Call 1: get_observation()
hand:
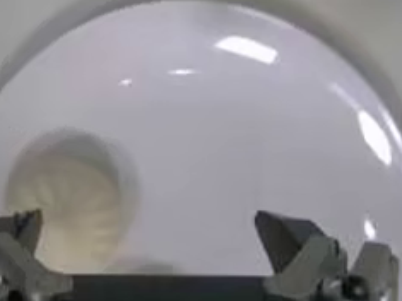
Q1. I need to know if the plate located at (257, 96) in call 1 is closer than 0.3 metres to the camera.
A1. no

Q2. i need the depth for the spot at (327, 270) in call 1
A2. 0.182 metres

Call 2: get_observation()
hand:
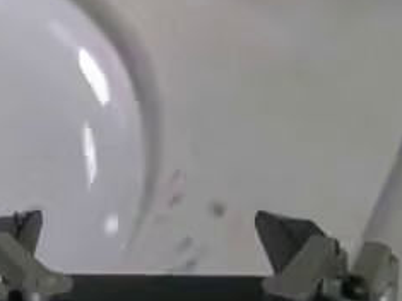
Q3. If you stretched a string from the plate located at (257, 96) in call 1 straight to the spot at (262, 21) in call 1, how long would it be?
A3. 0.052 metres

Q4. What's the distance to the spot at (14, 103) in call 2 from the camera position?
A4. 0.447 metres

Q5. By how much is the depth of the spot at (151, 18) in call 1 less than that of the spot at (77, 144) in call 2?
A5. 0.096 metres

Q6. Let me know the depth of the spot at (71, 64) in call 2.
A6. 0.450 metres

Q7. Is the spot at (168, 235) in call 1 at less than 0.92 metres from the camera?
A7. yes

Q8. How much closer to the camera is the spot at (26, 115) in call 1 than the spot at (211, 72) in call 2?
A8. 0.146 metres

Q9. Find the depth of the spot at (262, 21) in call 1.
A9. 0.379 metres

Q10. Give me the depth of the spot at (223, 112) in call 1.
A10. 0.397 metres

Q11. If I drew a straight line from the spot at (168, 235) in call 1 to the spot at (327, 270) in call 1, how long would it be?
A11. 0.225 metres

